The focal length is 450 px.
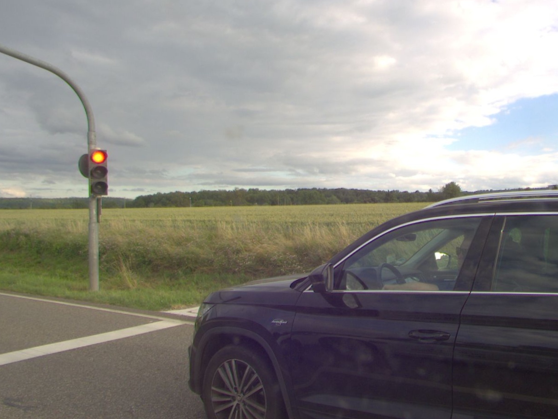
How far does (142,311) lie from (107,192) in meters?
4.59

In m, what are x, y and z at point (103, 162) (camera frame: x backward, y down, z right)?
(-12.20, -1.13, -4.34)

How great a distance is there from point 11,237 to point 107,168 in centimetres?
1421

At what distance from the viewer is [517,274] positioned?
218cm

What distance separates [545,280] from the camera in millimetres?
2099

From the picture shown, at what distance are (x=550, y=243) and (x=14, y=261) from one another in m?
23.0

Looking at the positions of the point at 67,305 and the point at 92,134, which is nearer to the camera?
the point at 67,305

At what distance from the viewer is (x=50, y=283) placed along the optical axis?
1339 cm

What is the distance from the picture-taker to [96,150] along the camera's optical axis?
12015 mm

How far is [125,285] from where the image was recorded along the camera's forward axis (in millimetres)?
12992

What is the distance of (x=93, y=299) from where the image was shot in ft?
33.3

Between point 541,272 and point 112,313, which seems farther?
point 112,313

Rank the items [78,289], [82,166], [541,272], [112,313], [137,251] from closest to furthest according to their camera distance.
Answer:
[541,272] → [112,313] → [78,289] → [82,166] → [137,251]

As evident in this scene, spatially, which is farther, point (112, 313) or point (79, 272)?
point (79, 272)

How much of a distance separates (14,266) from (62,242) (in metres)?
1.94

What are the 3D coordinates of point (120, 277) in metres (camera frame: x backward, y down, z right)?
(-15.57, 2.15, -5.07)

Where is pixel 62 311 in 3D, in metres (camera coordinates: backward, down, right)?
(-8.78, 1.80, -3.85)

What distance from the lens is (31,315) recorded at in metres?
8.54

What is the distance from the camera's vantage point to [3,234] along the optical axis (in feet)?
79.4

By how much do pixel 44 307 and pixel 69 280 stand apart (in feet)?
14.8

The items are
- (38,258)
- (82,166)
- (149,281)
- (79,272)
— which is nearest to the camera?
(82,166)

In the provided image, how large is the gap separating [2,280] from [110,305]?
6622 mm

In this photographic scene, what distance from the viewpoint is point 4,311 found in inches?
358
